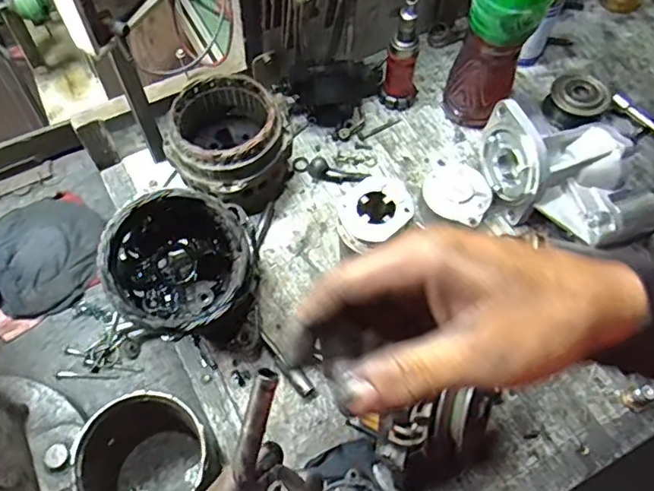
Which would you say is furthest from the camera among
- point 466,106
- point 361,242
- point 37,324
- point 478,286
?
point 466,106

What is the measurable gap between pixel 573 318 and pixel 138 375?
49.9cm

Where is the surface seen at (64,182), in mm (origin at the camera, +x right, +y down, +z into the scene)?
(-368, -89, 739)

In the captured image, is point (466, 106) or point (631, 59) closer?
point (466, 106)

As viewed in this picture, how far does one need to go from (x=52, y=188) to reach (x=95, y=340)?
9.77 inches

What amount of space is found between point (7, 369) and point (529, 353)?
22.90 inches

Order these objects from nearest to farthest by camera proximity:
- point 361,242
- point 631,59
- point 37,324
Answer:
point 361,242
point 37,324
point 631,59

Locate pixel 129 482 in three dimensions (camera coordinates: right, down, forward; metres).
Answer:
(-0.199, 0.239, 0.537)

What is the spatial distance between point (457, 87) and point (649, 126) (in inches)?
10.04

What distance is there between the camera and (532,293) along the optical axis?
222 millimetres

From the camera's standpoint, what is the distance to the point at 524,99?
0.772 meters

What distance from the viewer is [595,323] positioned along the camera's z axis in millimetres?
227

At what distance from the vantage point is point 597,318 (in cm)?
22.7

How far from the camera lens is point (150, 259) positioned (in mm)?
539

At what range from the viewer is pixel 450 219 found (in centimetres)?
63.0

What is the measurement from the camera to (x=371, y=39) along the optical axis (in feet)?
2.516

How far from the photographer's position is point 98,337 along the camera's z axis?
2.009ft

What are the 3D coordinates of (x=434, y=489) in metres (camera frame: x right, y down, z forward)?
(0.102, 0.231, 0.522)

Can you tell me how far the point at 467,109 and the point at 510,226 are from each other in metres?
0.165

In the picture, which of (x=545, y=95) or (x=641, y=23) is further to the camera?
(x=641, y=23)

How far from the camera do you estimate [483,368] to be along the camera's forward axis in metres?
0.217

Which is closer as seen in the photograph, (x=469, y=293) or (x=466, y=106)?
(x=469, y=293)

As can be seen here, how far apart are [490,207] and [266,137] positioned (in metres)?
0.293
